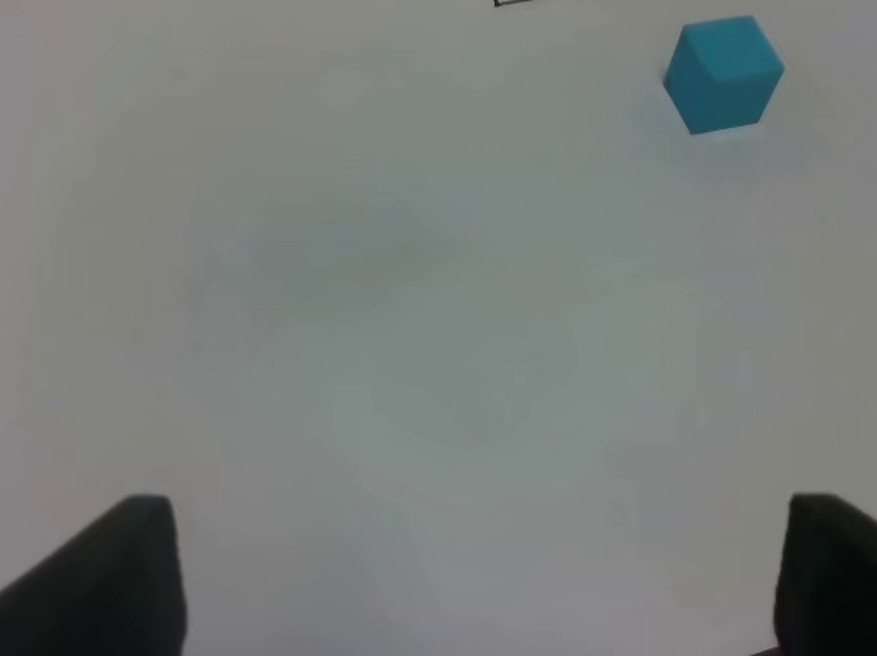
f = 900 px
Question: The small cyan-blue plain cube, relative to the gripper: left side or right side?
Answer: right

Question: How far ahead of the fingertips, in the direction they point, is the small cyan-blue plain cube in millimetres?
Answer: 343 mm

